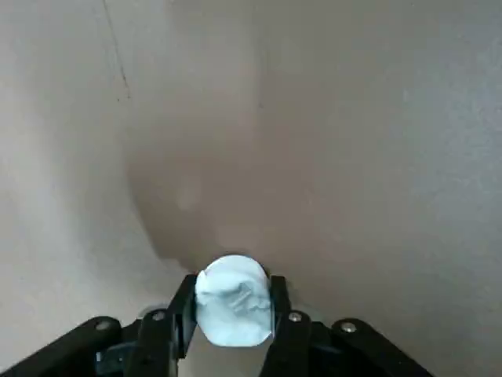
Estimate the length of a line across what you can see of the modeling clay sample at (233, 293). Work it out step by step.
True size: about 4.3 cm
Endpoints: (232, 254), (235, 346)
Size in the image = sqrt((235 - 232)^2 + (346 - 254)^2) = 92 px
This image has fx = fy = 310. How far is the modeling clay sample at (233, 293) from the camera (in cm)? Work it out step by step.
Distance from the camera = focal length * true size / size in the image = 310 * 4.3 / 92 = 14.5 cm
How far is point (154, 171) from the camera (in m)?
0.140
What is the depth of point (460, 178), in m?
0.143
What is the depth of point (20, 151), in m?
0.137
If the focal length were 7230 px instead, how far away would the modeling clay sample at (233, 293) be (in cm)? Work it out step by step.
Distance from the camera = focal length * true size / size in the image = 7230 * 4.3 / 92 = 337.9 cm
